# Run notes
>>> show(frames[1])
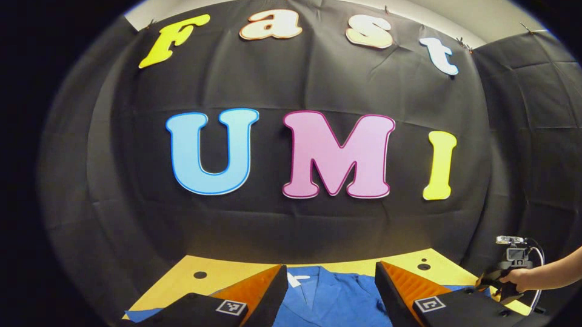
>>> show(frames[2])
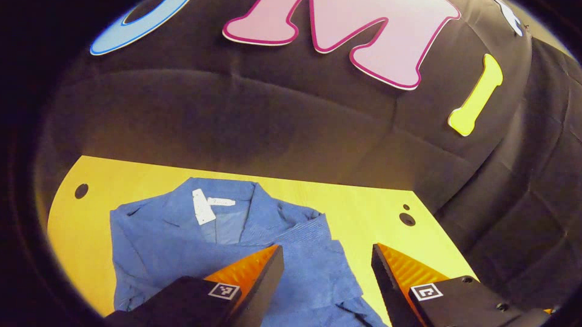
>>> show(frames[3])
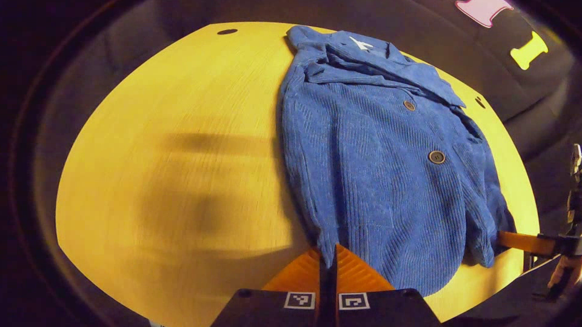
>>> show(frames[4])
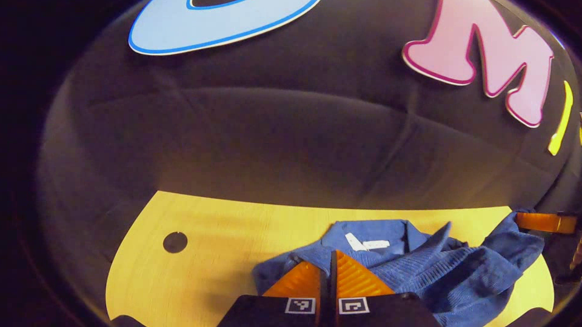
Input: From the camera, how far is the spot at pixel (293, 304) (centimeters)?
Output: Approx. 6.1 centimeters
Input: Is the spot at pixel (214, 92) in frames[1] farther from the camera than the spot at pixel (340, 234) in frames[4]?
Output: Yes
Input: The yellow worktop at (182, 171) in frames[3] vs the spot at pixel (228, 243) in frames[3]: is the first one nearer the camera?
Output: No
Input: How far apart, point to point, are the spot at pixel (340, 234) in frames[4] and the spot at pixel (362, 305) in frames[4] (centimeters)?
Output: Approx. 29.1 centimeters
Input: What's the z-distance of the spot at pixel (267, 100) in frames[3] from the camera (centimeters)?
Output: Approx. 20.1 centimeters
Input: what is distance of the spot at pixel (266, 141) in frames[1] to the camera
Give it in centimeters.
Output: Approx. 57.9 centimeters
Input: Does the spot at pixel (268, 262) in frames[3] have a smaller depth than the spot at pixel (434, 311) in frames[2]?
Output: No
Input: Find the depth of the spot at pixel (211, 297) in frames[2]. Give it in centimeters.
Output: Approx. 6.3 centimeters
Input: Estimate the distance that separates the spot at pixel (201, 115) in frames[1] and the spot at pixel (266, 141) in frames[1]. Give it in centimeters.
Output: Approx. 24.6 centimeters
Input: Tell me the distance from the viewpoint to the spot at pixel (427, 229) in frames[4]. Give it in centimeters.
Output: Approx. 34.0 centimeters
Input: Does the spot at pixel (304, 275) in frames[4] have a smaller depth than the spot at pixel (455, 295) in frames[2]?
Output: No
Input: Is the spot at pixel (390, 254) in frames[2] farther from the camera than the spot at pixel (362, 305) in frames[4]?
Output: Yes
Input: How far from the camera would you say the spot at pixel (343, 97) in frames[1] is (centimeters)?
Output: Approx. 55.1 centimeters
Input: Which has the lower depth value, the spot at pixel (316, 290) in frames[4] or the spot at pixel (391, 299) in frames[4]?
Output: The spot at pixel (391, 299) in frames[4]
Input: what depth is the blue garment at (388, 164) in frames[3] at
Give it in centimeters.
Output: Approx. 16.4 centimeters
